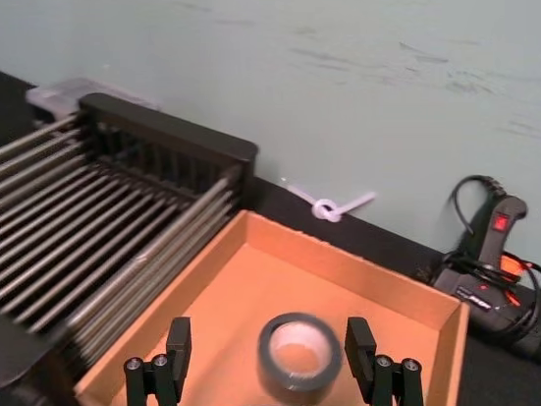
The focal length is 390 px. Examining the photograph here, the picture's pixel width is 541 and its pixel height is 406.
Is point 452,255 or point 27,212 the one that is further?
point 27,212

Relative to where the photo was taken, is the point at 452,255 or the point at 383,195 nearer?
the point at 452,255

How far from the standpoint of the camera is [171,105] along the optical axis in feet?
1.644

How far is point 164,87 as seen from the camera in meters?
0.492

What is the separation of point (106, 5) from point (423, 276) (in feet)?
1.572

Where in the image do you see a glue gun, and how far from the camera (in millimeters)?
[489, 257], 312 millimeters

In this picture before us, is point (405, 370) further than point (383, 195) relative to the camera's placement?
No

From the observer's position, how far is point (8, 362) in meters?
0.179

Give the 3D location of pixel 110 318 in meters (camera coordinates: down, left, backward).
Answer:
(0.074, 0.104, -0.244)

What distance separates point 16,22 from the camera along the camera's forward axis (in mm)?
599

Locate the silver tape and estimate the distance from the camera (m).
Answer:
(298, 350), 0.296 m

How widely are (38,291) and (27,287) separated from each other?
14 mm

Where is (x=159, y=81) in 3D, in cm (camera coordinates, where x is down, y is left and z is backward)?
(-15.6, 14.2, -49.2)

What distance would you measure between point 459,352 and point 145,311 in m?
0.223

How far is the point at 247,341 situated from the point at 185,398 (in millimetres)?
63

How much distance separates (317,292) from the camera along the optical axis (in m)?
0.344

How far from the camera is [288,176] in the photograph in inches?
18.04

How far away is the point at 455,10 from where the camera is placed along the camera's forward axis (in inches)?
11.50

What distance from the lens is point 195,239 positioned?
317mm
